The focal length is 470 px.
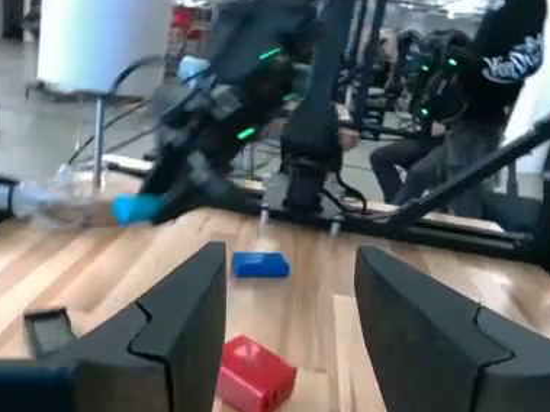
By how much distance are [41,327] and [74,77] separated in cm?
30.7

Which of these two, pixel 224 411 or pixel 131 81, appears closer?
pixel 224 411

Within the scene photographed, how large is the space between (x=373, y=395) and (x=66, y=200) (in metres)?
0.42

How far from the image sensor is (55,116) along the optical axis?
447.8 cm

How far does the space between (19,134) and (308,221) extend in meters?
4.04

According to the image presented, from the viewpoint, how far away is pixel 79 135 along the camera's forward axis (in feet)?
13.65

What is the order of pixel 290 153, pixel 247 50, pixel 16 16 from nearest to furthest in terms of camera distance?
1. pixel 247 50
2. pixel 290 153
3. pixel 16 16

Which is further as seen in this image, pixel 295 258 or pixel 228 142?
pixel 295 258

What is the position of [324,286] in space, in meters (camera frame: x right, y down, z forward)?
(0.054, 0.090, 0.535)

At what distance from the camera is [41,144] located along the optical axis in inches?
148.74

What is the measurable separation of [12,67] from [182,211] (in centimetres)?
539.2

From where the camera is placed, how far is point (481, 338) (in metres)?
0.07

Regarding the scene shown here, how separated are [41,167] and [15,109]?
5.700 ft

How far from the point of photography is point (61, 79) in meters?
0.54

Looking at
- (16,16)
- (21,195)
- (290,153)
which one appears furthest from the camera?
(16,16)

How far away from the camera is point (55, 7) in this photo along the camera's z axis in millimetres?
515

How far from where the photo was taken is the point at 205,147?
16.76 inches

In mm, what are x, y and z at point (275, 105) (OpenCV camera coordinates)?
(-1, -94, 434)

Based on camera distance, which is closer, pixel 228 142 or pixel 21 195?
pixel 228 142

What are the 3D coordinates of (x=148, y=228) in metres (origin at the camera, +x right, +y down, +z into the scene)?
(-0.167, 0.029, 0.612)

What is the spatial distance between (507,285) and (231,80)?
437 mm

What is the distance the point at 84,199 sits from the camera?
589 mm

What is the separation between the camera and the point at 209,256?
3.84 inches
